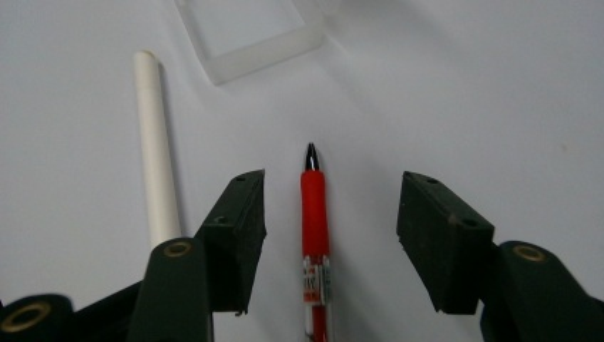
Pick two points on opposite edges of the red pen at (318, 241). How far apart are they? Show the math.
Physical size ~ 1.1 cm
Edge pixels: (303, 242), (329, 241)
Apparent size = sqrt((329 - 303)**2 + (242 - 241)**2) = 26 px
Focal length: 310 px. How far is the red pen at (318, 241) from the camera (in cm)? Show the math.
Depth = focal length * physical size / apparent size = 310 * 1.1 / 26 = 13.1 cm
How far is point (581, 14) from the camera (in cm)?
18.9
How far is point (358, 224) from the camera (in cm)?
14.5
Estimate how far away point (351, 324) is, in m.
0.13
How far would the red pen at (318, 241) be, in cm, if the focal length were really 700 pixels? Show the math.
Depth = focal length * physical size / apparent size = 700 * 1.1 / 26 = 29.6 cm
